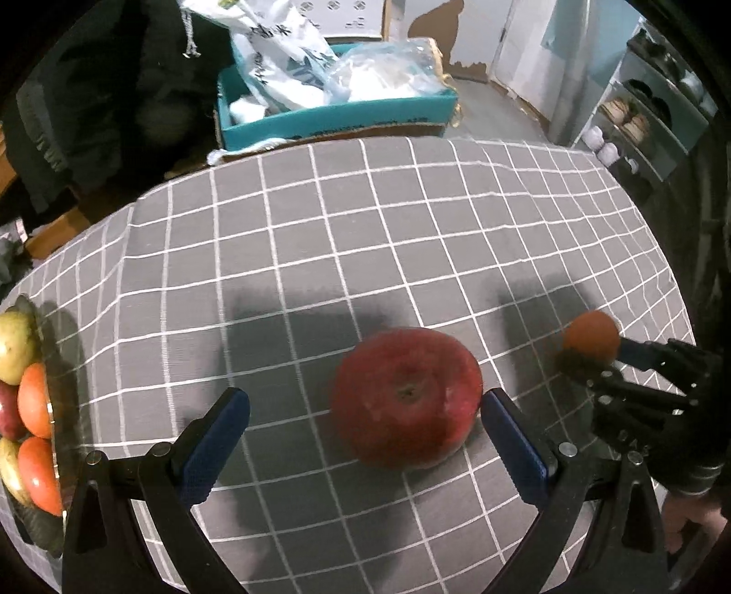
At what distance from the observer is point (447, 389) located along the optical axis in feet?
0.338

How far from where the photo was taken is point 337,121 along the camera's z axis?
0.309m

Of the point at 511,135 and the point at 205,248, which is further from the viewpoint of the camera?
the point at 511,135

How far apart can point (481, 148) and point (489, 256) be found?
0.382 ft

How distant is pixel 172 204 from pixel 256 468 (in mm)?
202

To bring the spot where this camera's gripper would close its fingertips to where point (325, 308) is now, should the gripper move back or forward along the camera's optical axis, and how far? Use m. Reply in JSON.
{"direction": "forward", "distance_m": 0.044}

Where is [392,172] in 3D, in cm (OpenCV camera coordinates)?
(2.3, -10.9, 20.5)

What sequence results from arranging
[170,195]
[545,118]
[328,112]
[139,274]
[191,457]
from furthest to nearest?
[545,118] > [328,112] > [170,195] > [139,274] > [191,457]

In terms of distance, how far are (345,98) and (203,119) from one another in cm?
31.8

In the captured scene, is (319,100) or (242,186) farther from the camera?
(319,100)

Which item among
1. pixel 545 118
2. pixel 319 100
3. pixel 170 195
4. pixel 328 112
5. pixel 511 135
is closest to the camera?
pixel 170 195

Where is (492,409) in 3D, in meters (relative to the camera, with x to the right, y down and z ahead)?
(0.049, 0.039, 0.094)

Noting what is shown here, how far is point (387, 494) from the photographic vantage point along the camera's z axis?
0.134 metres

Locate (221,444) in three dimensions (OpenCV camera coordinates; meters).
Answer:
(-0.048, 0.046, 0.078)

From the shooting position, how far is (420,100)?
314mm

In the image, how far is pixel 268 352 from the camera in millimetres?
158

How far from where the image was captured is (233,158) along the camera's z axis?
0.987 feet

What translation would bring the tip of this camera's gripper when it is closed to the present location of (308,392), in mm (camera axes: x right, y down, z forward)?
(-31, 13, 22)

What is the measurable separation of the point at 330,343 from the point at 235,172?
15.2cm

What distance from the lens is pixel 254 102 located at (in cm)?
32.7

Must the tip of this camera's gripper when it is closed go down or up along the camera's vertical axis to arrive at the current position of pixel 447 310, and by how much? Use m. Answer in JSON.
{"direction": "up", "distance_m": 0.033}

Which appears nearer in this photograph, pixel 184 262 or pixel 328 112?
pixel 184 262

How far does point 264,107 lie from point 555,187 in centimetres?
41.6

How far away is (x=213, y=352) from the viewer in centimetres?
15.0

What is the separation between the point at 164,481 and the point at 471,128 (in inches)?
49.51

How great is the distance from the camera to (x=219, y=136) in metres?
0.306

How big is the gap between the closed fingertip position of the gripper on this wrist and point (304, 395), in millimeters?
42
